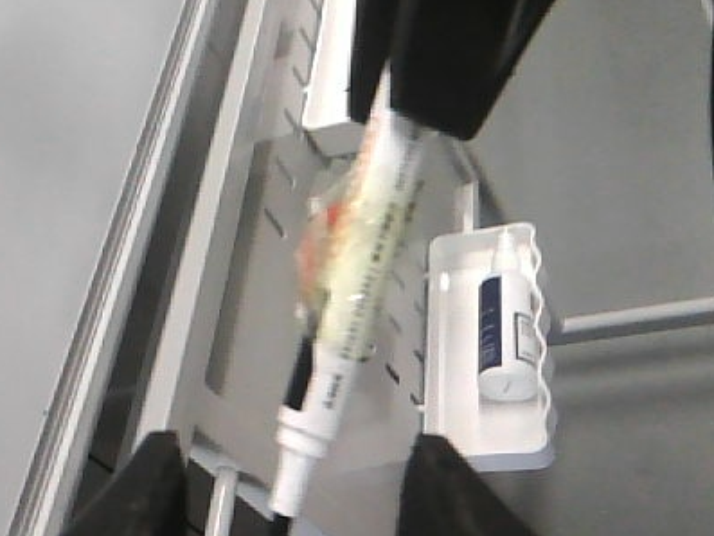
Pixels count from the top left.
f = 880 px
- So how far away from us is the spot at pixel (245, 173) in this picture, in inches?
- The spot at pixel (245, 173) appears at a camera distance of 17.1 in.
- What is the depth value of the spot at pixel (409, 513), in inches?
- The distance from the camera to the spot at pixel (409, 513) is 4.8 in.
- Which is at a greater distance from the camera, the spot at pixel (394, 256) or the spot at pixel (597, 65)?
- Comparing the spot at pixel (394, 256) with the spot at pixel (597, 65), the object at greater depth is the spot at pixel (597, 65).
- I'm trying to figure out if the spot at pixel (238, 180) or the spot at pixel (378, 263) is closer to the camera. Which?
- Checking the spot at pixel (238, 180) against the spot at pixel (378, 263), the one with less depth is the spot at pixel (378, 263).
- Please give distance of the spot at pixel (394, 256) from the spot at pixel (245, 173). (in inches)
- The 3D distance between the spot at pixel (394, 256) and the spot at pixel (245, 173) comes to 9.7 in.
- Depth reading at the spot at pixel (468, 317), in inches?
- The spot at pixel (468, 317) sits 27.1 in from the camera.
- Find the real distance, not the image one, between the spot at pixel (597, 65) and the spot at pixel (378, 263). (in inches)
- As the crow flies, the spot at pixel (597, 65) to the spot at pixel (378, 263) is 53.2 in.
